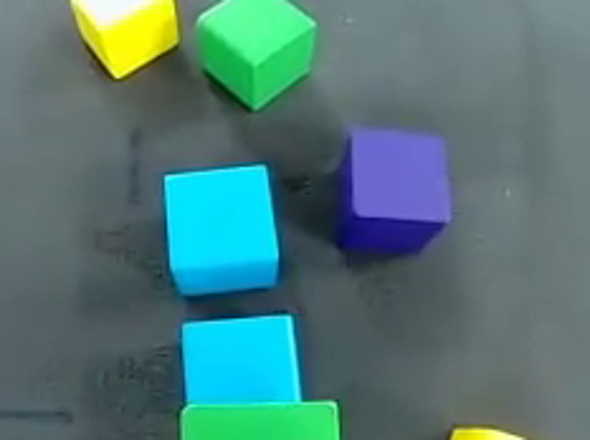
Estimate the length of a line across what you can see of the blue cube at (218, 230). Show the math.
Real size ≈ 3.1 cm
Endpoints: (167, 236), (275, 225)
Size in the image = √((275 - 167)² + (236 - 225)²) = 109 px
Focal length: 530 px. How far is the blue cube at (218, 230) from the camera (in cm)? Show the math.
Distance from the camera = focal length · real size / size in the image = 530 · 3.1 / 109 = 15.1 cm
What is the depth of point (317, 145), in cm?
19.1
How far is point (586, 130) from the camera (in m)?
0.200
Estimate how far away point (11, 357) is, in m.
0.166
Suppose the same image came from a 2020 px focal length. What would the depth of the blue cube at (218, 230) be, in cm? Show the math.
Distance from the camera = focal length · real size / size in the image = 2020 · 3.1 / 109 = 57.4 cm
